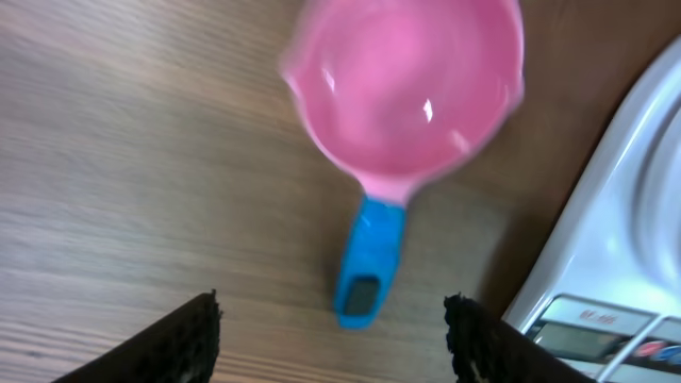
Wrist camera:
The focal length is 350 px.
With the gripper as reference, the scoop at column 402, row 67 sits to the right.
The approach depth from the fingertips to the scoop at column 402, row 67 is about 7.8 cm.
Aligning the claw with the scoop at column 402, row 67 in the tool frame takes 2.6 cm right and 5.6 cm up.
